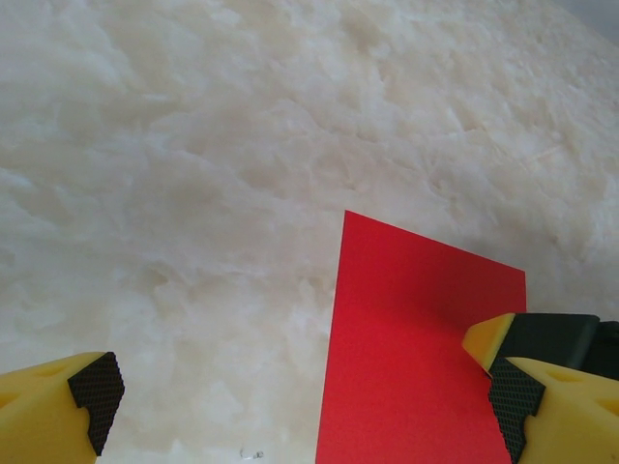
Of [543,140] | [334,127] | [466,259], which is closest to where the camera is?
[334,127]

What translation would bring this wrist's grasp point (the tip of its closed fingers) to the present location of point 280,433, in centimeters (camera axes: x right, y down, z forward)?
(-1.3, 7.7, 11.8)

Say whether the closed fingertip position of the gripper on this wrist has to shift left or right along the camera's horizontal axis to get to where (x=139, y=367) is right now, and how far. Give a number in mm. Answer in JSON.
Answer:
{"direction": "left", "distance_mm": 83}

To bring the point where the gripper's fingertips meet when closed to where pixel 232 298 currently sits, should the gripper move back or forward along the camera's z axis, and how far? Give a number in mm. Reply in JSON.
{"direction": "forward", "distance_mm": 124}

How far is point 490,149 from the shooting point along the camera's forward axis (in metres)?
0.358

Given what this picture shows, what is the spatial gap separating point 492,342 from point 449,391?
8.2cm

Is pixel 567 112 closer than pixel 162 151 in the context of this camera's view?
No

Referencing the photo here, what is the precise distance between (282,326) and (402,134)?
18.5cm

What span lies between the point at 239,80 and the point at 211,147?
0.181 ft

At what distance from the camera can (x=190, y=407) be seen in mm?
195

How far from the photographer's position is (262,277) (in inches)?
9.01

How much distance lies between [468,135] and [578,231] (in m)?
0.167

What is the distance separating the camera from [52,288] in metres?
0.181

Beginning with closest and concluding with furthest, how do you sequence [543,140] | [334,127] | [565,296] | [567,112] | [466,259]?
1. [334,127]
2. [466,259]
3. [565,296]
4. [543,140]
5. [567,112]

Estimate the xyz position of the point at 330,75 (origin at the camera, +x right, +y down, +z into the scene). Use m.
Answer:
(0.021, -0.122, 0.291)

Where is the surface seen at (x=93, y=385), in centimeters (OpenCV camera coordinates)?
(-4.7, 3.3, 8.4)

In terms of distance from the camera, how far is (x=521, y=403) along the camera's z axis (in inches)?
3.24

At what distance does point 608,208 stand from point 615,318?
129mm

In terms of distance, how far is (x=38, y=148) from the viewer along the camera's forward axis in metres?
0.192

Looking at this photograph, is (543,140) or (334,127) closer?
(334,127)

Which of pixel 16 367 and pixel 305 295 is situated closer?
pixel 16 367

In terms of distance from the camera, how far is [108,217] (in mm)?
199

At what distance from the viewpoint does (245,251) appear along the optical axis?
22.8 cm

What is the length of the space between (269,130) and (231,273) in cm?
10.1

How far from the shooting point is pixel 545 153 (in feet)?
1.310

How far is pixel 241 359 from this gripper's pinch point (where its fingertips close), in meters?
0.128

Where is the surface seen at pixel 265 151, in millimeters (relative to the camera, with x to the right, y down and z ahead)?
(-25, -55, 251)
